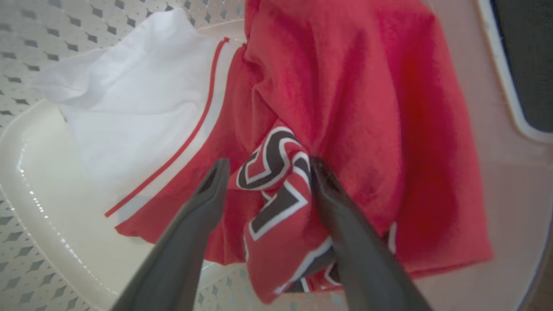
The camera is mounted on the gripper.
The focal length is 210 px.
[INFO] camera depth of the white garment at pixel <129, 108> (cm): 16.3
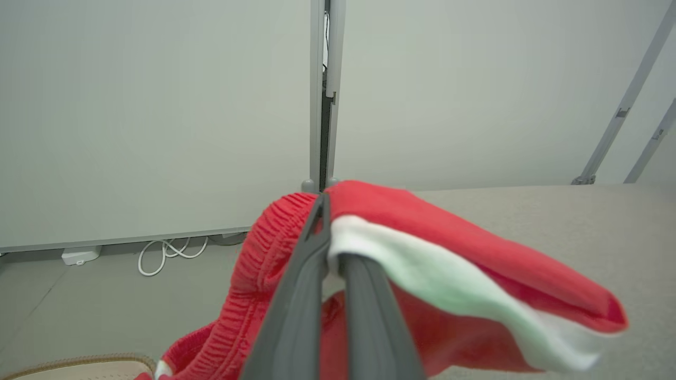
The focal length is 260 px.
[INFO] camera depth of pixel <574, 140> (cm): 92.5
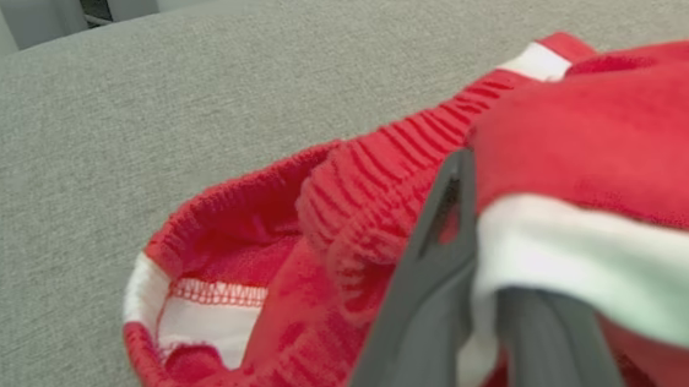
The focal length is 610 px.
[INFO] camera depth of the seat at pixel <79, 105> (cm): 27.1
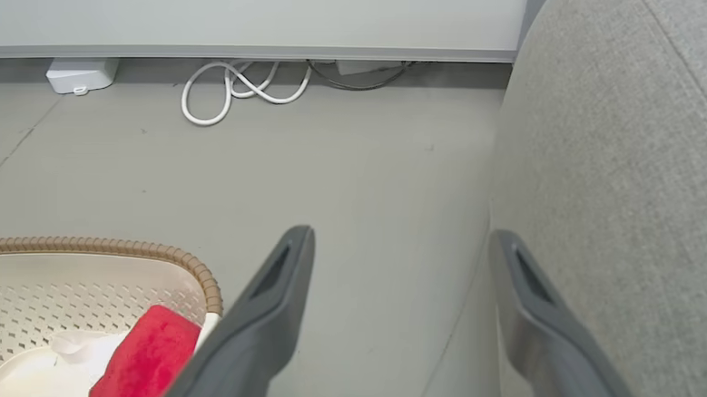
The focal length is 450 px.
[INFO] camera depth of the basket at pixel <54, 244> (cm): 35.4
